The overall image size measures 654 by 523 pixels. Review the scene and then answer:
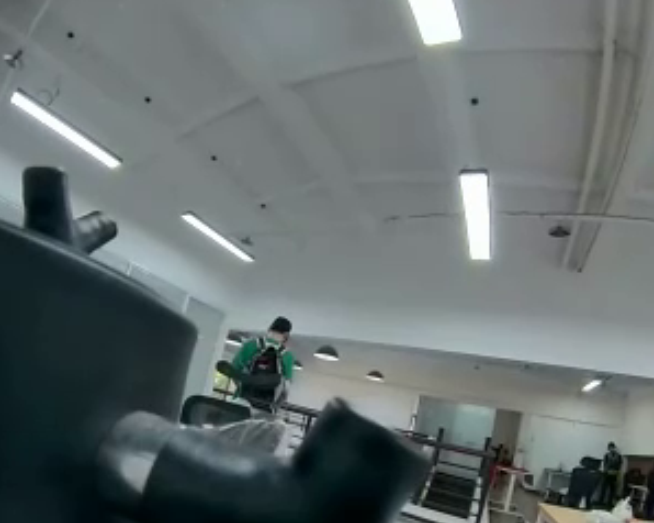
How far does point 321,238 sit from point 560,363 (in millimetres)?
3722

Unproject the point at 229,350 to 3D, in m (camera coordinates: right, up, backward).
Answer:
(-1.838, -1.613, -5.862)

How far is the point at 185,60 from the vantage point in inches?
115.78

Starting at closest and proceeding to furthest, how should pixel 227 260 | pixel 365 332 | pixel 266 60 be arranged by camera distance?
pixel 266 60 < pixel 365 332 < pixel 227 260

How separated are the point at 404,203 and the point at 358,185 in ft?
1.985

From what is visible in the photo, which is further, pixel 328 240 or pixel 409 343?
pixel 328 240

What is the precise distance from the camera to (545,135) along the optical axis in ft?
8.625

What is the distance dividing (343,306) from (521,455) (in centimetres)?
426.1

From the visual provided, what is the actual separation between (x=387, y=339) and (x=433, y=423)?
232.1 centimetres

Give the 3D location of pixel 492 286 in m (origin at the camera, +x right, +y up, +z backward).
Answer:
(2.164, -0.257, -4.129)

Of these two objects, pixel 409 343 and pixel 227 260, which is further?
pixel 227 260

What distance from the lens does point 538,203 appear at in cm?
328.1

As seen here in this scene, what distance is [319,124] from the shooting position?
343.0 cm

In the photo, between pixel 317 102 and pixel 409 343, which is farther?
pixel 409 343

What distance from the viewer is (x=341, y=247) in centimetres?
538.7

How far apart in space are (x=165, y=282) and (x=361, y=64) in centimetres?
407.3

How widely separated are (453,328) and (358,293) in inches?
59.27

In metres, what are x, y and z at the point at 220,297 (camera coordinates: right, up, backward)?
(-1.953, -0.617, -5.901)

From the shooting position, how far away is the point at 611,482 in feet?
15.716

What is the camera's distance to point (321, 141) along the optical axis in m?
3.626

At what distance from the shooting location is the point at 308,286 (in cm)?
547.3

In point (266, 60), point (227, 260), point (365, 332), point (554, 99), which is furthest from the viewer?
point (227, 260)

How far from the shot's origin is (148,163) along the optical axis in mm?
4313
